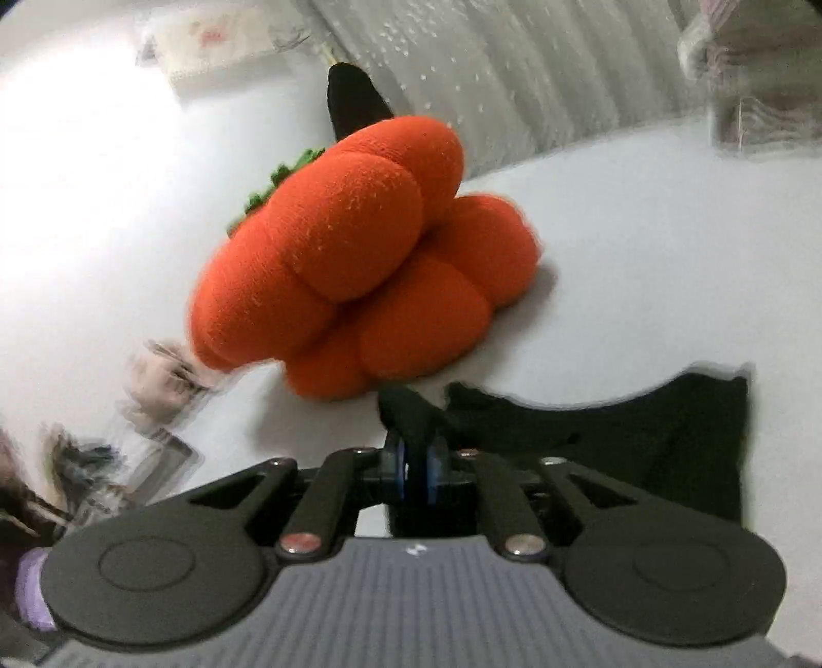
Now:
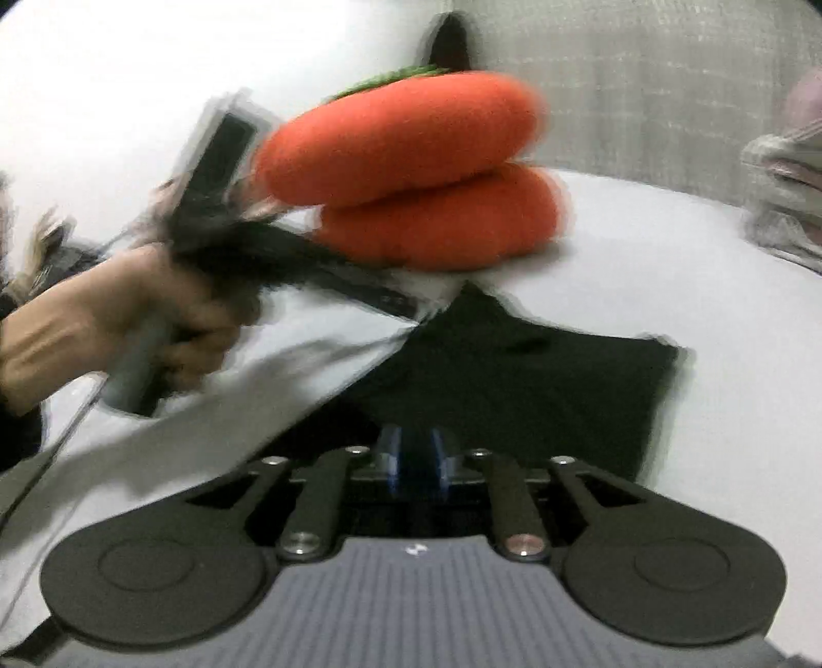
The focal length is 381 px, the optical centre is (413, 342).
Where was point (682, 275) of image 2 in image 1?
[691, 243]
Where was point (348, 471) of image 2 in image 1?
on the gripper
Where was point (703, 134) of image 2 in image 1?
[621, 65]
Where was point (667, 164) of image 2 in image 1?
[602, 112]
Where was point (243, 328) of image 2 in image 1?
hidden
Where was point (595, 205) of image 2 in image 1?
[560, 195]
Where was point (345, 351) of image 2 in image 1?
hidden
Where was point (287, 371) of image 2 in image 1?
hidden
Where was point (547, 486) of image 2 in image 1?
on the gripper
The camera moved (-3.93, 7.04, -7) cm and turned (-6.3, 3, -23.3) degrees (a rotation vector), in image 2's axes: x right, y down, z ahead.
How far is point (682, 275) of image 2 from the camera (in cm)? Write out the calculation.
Same point in image 1: (691, 243)
Lens distortion: too large to triangulate
Depth by eye ≈ 40.2 cm
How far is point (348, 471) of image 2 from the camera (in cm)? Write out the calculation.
Same point in image 1: it moves with the camera, so can't triangulate
Depth by eye ≈ 9.0 cm
